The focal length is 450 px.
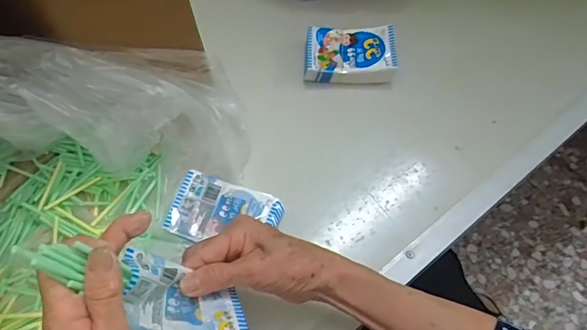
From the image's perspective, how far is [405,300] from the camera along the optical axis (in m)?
0.358

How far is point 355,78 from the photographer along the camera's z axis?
1.742 feet

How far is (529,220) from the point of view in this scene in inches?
45.40

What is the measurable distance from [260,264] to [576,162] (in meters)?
1.229

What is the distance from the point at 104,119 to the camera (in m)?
0.421

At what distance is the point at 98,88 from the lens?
40.2 centimetres

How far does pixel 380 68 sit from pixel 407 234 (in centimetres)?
19.3

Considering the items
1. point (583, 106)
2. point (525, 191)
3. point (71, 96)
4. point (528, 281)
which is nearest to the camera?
point (71, 96)

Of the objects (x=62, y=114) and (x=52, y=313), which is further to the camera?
(x=62, y=114)

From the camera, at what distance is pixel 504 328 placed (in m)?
0.362

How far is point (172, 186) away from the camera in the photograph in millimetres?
473

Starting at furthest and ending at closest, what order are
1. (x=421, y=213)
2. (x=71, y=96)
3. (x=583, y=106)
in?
(x=583, y=106) > (x=421, y=213) > (x=71, y=96)

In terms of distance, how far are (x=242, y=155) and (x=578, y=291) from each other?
96.5 centimetres

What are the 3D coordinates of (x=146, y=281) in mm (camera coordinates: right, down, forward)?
(-99, 78, 299)

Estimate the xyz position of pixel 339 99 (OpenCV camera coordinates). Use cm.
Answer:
(5.6, -8.1, 55.8)

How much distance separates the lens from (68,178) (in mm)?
466

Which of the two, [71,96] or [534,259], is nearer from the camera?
[71,96]

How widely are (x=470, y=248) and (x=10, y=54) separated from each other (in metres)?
1.051

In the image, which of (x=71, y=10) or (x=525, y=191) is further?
(x=525, y=191)

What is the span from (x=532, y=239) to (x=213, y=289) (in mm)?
1024

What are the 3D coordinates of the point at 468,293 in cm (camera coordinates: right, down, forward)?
(29.3, 21.4, 77.6)

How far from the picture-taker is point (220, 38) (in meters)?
0.735

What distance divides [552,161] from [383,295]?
3.678 ft
